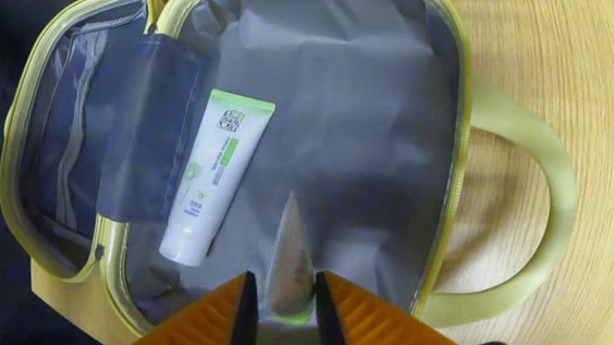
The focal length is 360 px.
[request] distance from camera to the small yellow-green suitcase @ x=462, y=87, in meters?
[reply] About 0.158m.
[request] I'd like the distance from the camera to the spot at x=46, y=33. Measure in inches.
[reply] About 10.8in.
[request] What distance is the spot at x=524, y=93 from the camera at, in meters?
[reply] About 0.212m.
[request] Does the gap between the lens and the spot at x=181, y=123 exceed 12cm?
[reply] Yes.
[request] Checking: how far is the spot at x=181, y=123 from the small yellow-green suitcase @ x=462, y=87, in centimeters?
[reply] About 19.8cm.
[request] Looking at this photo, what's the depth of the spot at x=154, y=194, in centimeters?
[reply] About 23.7cm.
